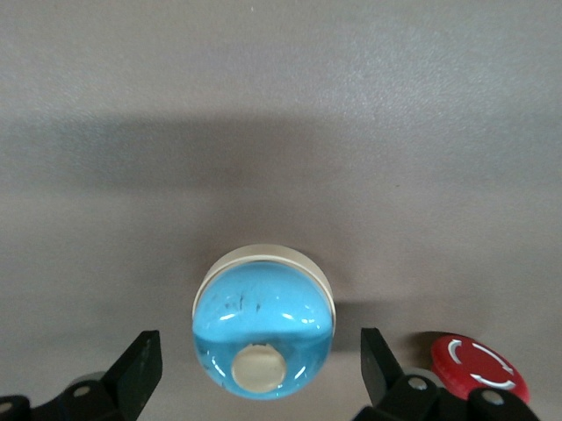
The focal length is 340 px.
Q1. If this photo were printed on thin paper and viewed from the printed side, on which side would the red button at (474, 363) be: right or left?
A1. Right

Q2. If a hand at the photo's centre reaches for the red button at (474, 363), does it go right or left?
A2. Right

